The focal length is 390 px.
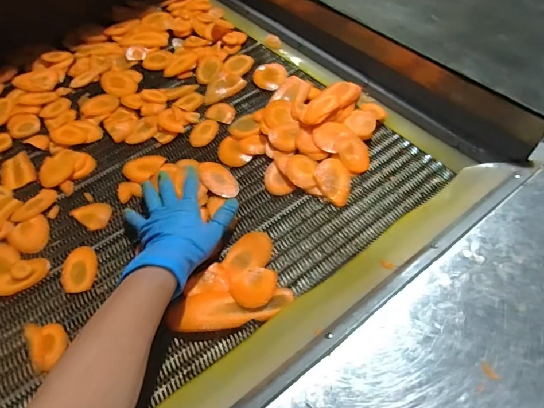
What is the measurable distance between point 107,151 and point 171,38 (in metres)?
0.31

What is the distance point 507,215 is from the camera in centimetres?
45.6

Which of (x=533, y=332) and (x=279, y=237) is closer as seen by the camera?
(x=533, y=332)

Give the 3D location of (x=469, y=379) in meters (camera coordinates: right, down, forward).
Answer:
(0.178, 0.159, 0.351)

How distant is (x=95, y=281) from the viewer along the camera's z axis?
0.48 metres

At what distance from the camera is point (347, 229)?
1.693 feet

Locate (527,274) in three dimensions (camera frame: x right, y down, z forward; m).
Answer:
(0.269, 0.075, 0.410)

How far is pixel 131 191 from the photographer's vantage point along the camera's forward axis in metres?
0.56

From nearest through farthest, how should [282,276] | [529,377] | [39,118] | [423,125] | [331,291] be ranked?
[529,377]
[331,291]
[282,276]
[423,125]
[39,118]

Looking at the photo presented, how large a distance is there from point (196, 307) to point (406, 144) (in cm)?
39.9

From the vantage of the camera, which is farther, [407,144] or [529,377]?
[407,144]

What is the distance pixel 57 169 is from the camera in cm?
58.6

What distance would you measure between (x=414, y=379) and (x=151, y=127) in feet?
1.72

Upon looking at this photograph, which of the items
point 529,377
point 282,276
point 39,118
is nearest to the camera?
point 529,377

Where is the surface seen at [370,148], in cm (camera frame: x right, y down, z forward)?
(15.0, -8.5, 59.1)

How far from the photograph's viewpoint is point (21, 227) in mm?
535

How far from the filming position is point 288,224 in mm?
525

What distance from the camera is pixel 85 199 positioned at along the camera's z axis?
565mm

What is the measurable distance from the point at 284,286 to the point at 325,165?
7.30 inches

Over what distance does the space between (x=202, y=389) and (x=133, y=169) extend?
335 millimetres

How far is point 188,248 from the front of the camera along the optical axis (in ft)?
1.41

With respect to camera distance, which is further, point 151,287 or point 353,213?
point 353,213

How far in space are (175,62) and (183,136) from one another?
20.0 cm
